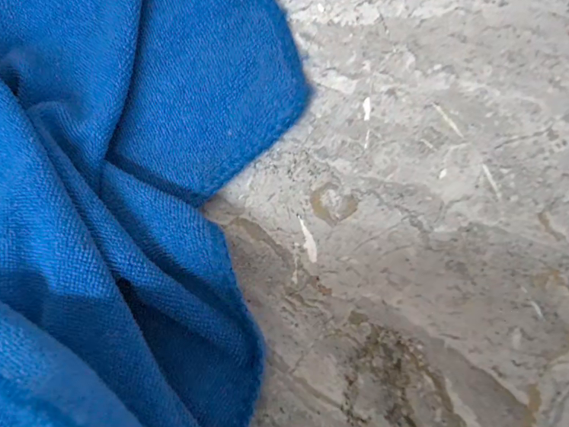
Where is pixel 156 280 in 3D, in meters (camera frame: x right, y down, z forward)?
(-0.040, 0.020, 0.153)

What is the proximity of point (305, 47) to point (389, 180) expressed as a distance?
50mm

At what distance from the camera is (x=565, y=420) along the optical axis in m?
0.137

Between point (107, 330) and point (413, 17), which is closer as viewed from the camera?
point (107, 330)

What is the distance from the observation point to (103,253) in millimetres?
153

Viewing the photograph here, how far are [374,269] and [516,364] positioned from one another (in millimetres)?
44

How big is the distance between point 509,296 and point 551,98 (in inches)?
2.05

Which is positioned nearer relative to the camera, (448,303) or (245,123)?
(448,303)

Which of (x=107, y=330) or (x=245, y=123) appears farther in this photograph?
(x=245, y=123)

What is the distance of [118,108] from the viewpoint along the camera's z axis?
0.175 meters

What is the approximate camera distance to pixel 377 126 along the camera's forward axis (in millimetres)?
164

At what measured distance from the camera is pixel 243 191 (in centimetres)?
17.1

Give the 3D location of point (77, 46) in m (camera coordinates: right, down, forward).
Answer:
(-0.078, -0.058, 0.189)

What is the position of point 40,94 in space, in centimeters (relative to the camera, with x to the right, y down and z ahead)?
(-9.1, -4.0, 18.3)

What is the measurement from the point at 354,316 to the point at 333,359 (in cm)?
1.4

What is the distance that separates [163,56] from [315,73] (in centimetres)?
5.4

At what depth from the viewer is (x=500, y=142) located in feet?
0.505

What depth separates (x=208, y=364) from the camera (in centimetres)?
15.6

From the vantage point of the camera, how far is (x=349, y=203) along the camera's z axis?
0.161 metres

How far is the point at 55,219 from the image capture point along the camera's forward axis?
0.151 m

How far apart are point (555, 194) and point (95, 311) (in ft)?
0.433
